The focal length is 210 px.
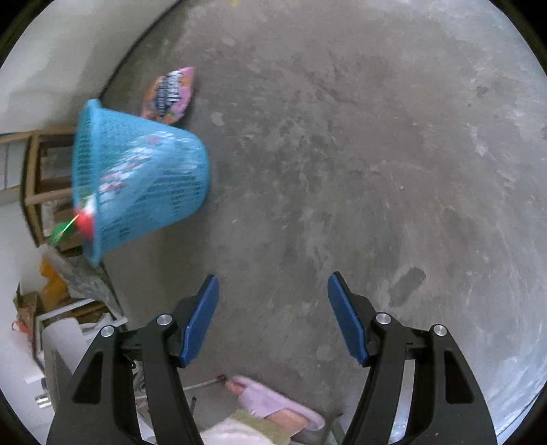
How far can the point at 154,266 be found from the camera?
49.3 centimetres

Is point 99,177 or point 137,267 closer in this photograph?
point 99,177

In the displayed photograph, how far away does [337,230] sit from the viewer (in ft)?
0.78

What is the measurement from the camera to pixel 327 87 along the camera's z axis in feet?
0.69

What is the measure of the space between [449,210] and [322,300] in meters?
0.20

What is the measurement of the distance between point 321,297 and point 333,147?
7.47 inches

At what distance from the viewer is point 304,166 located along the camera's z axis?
24.7cm

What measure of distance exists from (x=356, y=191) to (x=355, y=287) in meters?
0.12

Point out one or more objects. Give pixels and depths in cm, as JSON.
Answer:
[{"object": "basket", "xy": [136, 178], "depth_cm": 22.7}, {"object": "pink snack bag", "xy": [169, 96], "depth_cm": 33.9}]

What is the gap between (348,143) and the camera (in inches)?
8.41

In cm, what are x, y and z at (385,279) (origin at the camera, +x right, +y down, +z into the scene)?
(13.4, 6.4, 21.6)

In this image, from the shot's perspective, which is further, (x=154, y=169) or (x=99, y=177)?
(x=154, y=169)

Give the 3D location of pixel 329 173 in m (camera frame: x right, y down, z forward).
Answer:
(0.067, -0.060, 0.233)

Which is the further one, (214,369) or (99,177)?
(214,369)

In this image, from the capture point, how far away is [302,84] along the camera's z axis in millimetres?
225

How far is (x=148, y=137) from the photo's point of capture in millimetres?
235

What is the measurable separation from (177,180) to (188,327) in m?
0.28

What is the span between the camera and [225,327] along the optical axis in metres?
0.38
